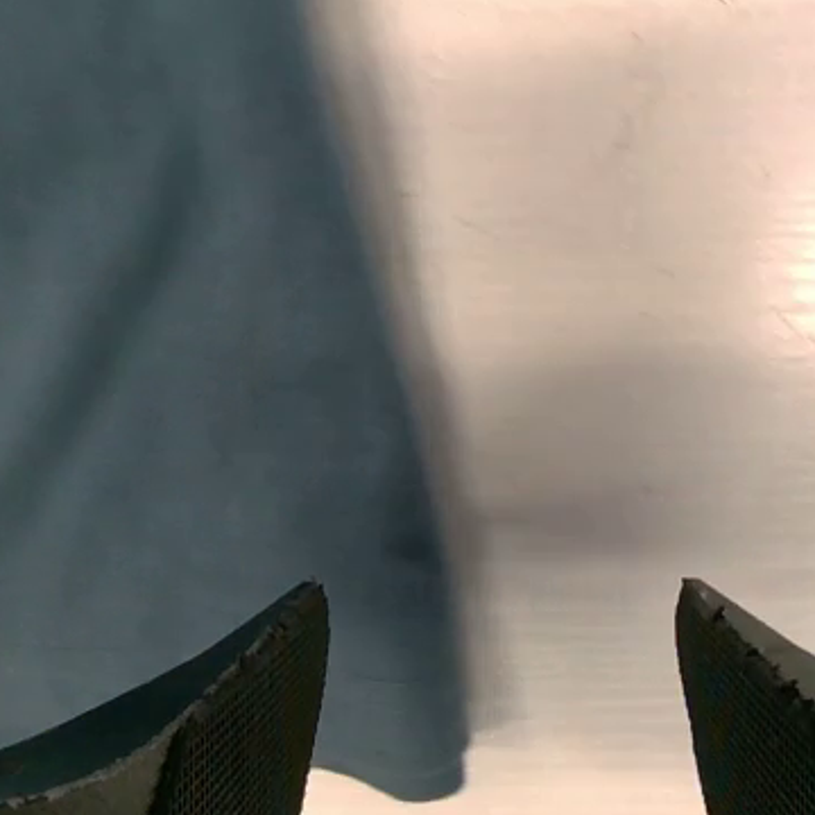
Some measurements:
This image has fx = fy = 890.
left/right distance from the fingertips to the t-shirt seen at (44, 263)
Probably 8.1 centimeters left.
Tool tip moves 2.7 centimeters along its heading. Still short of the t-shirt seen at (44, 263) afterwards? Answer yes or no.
yes
